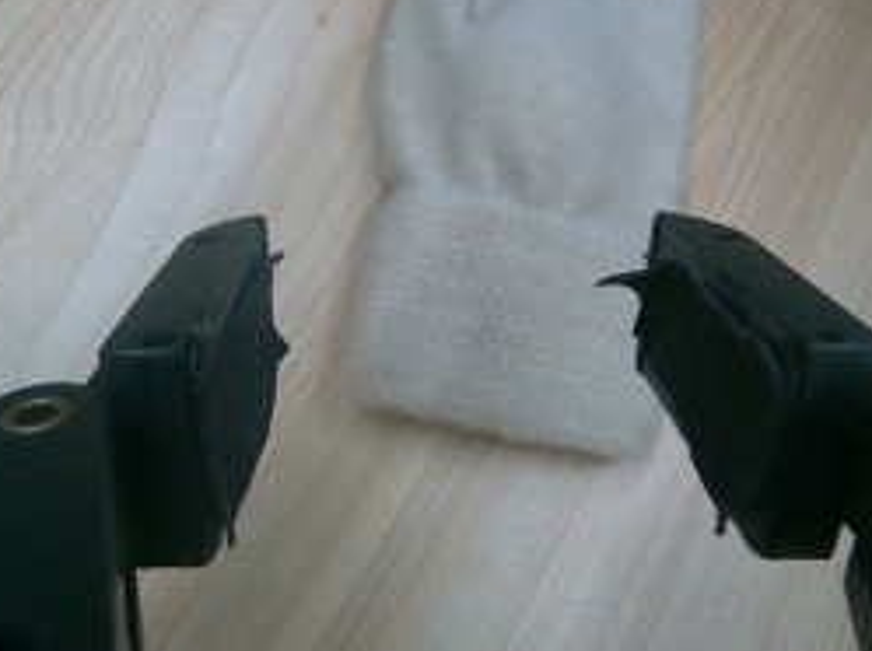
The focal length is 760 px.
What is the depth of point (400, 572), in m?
0.170
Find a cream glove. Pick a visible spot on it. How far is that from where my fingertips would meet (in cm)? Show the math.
Where the fingertips would meet: at (443, 254), depth ≈ 10.8 cm
Cream glove: at (541, 47), depth ≈ 21.7 cm
Ahead = object depth − fingertip depth = 21.7 − 10.8 = 10.9 cm
Right of the fingertips ≈ 3.3 cm
Down from the fingertips ≈ -6.4 cm
Total distance = √(ahead² + right² + down²) = √(10.9² + 3.3² + (-6.4)²) = 13.1 cm
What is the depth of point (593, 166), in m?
0.196
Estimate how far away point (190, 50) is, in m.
0.208
